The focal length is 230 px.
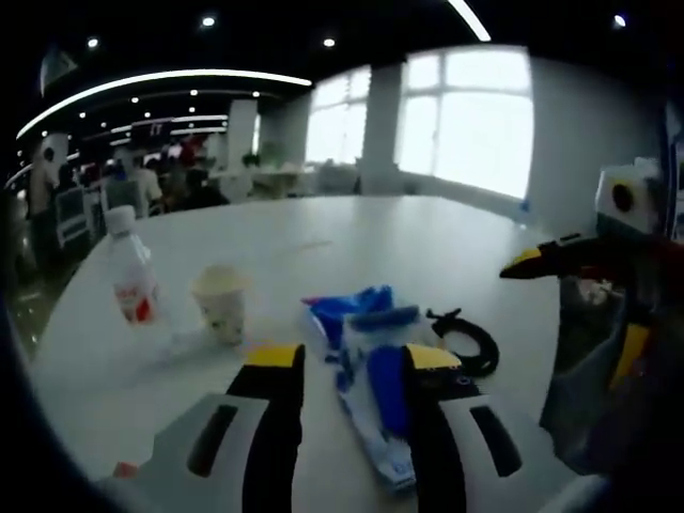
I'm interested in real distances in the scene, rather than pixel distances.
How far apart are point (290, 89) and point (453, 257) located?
5671 mm

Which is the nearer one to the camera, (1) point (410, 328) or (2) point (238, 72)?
(1) point (410, 328)

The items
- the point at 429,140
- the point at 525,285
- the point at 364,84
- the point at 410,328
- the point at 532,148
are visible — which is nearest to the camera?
the point at 410,328

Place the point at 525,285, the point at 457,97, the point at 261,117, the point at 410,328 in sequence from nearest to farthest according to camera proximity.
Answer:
the point at 410,328 → the point at 525,285 → the point at 457,97 → the point at 261,117

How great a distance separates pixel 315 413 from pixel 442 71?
318.1 cm

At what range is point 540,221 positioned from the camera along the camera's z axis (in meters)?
1.590

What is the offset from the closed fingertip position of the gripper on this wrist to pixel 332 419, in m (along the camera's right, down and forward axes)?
(-0.014, 0.105, 0.042)

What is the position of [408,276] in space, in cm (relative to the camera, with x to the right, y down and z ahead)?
(11.8, 5.3, 45.3)

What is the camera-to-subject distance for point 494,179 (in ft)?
6.295

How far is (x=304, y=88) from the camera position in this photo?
4.141 m

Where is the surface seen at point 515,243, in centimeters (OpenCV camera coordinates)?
(73.1, -3.2, 81.7)

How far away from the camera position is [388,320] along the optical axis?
0.271 metres

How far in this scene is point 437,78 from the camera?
2.064 m

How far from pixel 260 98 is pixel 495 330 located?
6784 millimetres

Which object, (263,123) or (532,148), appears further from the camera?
(263,123)

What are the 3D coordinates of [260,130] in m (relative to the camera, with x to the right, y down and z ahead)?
(-2.699, -3.543, 5.682)

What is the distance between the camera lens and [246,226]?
26.10 inches

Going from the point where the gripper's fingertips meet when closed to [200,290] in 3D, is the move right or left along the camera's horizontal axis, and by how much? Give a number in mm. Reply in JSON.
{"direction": "left", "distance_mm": 161}

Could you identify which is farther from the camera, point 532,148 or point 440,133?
point 440,133

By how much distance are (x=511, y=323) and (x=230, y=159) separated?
5790 mm

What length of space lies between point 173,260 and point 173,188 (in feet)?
8.141

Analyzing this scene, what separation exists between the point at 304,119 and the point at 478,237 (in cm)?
472.6

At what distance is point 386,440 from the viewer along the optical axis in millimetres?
139

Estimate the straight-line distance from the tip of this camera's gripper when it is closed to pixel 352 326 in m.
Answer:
0.143

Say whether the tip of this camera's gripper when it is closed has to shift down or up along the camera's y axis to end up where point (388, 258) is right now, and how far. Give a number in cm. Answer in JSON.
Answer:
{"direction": "up", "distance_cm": 3.2}

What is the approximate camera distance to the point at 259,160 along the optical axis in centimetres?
324.4

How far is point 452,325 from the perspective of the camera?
30.1 centimetres
